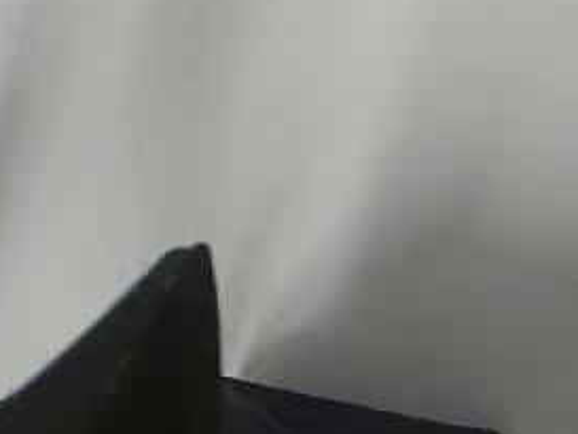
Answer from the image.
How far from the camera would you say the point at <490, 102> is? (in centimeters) The camera is 35.9 cm from the point at <490, 102>.
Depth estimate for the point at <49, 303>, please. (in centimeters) It's roughly 53.1 cm from the lens.
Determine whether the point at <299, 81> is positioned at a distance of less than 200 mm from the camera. no
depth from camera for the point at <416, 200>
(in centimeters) That's 37.9 cm.
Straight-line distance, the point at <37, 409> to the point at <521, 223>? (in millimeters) About 276 mm apart.
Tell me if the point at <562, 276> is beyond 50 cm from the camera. no
